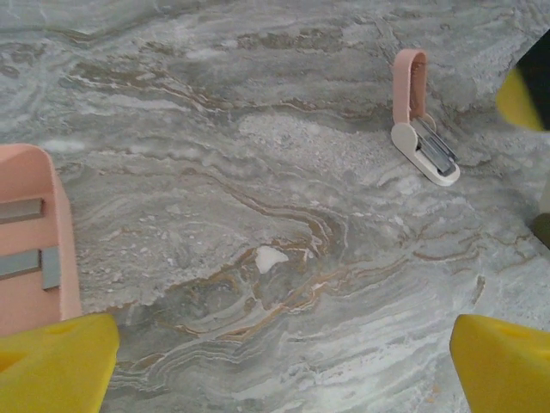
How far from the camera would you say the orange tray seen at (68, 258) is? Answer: 0.185 m
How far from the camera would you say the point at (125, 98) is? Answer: 0.287 m
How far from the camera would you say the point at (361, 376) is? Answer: 0.197 m
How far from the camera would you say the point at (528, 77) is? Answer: 0.158 m
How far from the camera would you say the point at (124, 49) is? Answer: 0.318 m
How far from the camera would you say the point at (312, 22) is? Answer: 0.379 m
